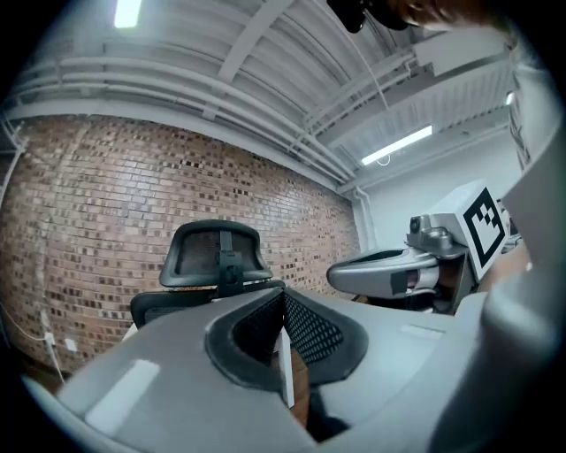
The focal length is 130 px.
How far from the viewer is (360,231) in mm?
3078

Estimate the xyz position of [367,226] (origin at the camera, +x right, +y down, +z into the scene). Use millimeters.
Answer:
(1874, 57, 2708)

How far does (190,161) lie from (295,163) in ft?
4.996

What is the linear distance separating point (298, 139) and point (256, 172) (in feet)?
2.300

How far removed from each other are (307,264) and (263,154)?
1556mm

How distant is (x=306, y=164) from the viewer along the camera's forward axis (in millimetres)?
2242

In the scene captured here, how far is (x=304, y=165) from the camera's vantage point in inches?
85.85

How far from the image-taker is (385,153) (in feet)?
5.436

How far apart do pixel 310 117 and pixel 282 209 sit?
1356 millimetres

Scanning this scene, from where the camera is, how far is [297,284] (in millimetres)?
1482

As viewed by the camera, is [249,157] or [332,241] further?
[332,241]

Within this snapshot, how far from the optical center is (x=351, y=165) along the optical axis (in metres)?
2.669

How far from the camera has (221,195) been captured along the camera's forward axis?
1163 millimetres

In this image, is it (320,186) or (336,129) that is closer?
(336,129)

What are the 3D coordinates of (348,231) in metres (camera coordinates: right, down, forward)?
(1.394, 0.151, 2.734)

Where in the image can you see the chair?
(216,256)

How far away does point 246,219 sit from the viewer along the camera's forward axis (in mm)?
1277

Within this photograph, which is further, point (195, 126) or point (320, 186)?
point (320, 186)
